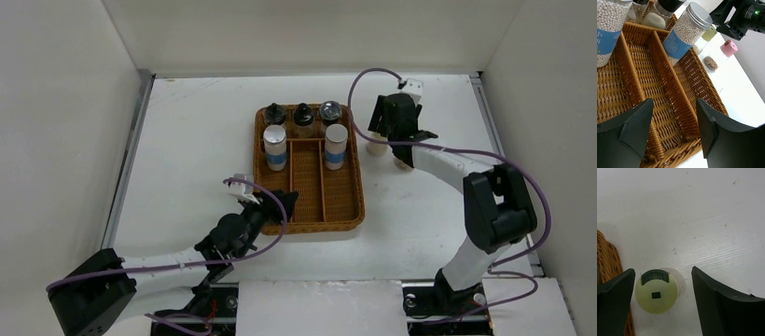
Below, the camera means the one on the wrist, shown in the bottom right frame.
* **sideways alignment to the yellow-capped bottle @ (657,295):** left: 0.2in
